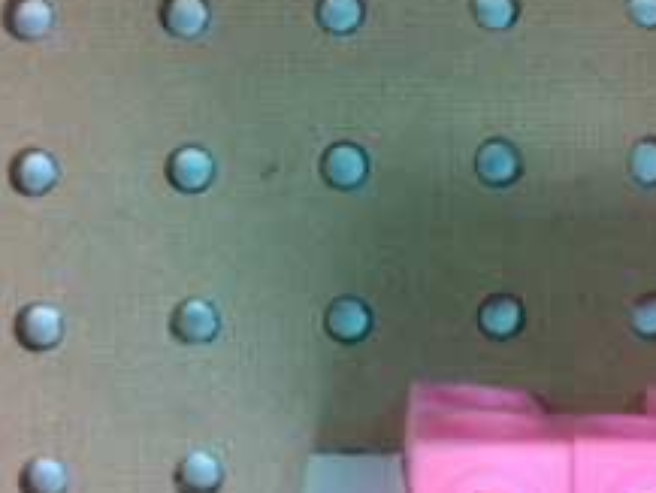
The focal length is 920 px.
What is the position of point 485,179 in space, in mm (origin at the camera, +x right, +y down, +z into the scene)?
(25, -11, 148)

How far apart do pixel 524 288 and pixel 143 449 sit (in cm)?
6.6

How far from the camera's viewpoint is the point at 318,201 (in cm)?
14.9

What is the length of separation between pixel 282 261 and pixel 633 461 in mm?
62

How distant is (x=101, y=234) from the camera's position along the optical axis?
15.1 centimetres

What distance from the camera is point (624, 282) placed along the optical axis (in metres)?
0.15

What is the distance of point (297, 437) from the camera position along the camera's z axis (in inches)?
5.89

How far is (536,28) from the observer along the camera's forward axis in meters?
0.15

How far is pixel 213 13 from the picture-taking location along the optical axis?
5.86 inches

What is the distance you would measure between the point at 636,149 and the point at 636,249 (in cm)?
1.6

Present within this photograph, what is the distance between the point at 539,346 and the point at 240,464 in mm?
52

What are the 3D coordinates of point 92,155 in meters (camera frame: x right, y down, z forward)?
(-0.037, -0.014, 0.150)

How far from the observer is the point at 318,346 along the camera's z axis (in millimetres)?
149

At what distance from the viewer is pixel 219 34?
149 millimetres

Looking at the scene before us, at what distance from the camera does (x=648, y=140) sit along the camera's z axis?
0.15m

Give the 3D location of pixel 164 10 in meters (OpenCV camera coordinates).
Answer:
(-0.026, -0.038, 0.151)

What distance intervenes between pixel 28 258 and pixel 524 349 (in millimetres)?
80

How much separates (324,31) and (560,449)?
0.07 meters
